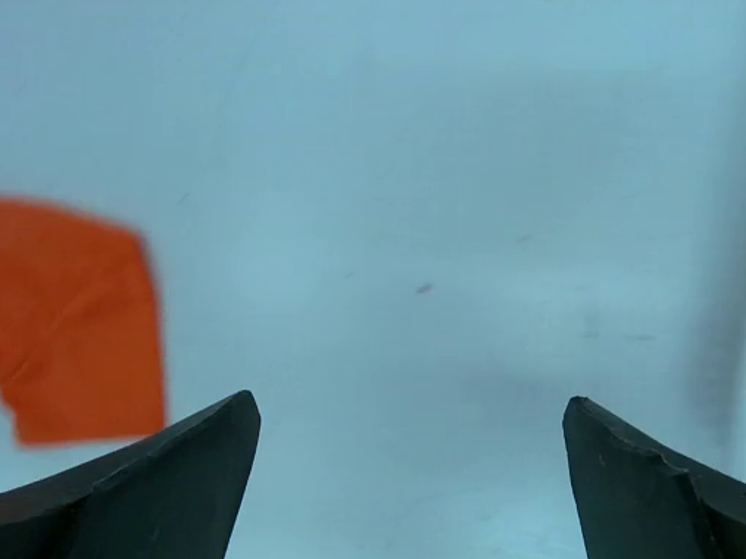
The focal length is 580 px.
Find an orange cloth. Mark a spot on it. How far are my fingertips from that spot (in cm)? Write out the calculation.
Where the fingertips would meet: pixel (410, 407), depth ≈ 14.9 cm
Orange cloth: pixel (59, 303), depth ≈ 46.6 cm
Ahead = object depth − fingertip depth = 46.6 − 14.9 = 31.7 cm
Right of the fingertips ≈ -30.0 cm
Down from the fingertips ≈ -4.8 cm
Total distance = √(ahead² + right² + down²) = √(31.7² + (-30.0)² + (-4.8)²) = 43.9 cm
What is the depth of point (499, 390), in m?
0.38
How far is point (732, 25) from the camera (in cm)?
33.3
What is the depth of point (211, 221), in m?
0.44
